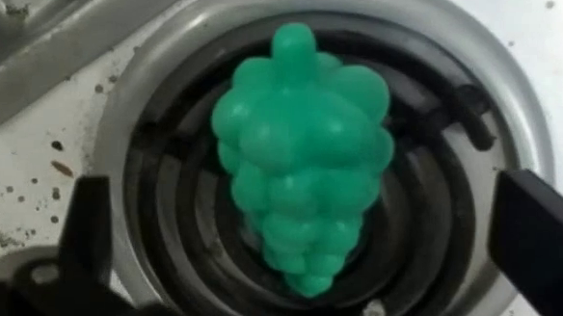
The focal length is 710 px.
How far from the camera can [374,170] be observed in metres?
0.161

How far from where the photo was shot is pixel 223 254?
19.8 cm

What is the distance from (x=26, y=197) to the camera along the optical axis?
21.8 cm

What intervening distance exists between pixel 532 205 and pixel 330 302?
0.228 feet

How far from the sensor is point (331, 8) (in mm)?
188

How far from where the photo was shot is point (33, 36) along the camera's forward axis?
19.6 cm

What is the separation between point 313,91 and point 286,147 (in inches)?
0.52

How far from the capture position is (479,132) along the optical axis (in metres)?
0.192

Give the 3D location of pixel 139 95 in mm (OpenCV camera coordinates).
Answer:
(-38, -17, 186)

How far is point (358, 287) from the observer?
201mm

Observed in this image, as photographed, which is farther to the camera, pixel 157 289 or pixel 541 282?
pixel 157 289

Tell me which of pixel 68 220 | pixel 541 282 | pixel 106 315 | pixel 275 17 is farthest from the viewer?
pixel 275 17

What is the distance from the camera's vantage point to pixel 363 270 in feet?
0.657

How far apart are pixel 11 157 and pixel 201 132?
2.79 inches

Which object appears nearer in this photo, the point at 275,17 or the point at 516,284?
the point at 516,284

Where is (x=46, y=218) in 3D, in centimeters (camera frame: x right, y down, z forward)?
(-7.5, 1.9, 22.0)

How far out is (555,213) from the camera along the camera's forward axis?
0.146m

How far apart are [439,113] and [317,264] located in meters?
0.053

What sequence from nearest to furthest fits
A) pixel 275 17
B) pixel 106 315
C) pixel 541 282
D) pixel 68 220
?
pixel 106 315 < pixel 68 220 < pixel 541 282 < pixel 275 17

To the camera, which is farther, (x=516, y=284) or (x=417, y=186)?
(x=417, y=186)

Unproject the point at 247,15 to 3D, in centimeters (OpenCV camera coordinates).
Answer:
(-0.9, -3.7, 18.5)

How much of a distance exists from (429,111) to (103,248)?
9.9cm

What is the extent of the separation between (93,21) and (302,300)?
9.7 centimetres
